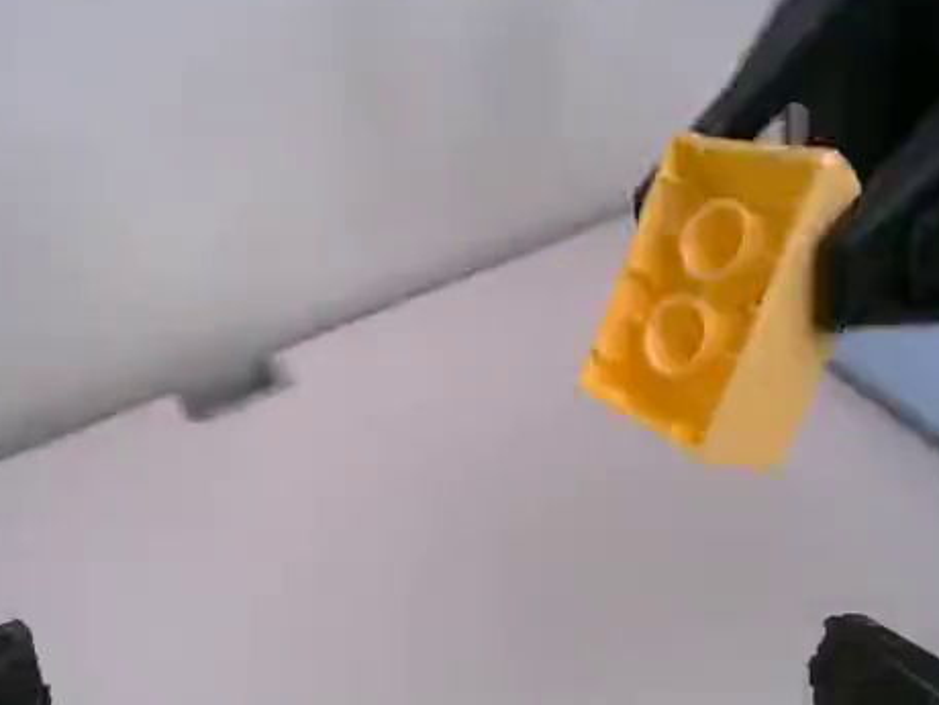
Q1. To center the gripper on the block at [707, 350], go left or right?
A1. right

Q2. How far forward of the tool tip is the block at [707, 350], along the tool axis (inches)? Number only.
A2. 1.5

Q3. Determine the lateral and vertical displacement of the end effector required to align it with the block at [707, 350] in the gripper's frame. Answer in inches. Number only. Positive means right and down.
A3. [1.6, -0.9]

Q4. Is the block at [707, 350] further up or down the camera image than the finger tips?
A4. up

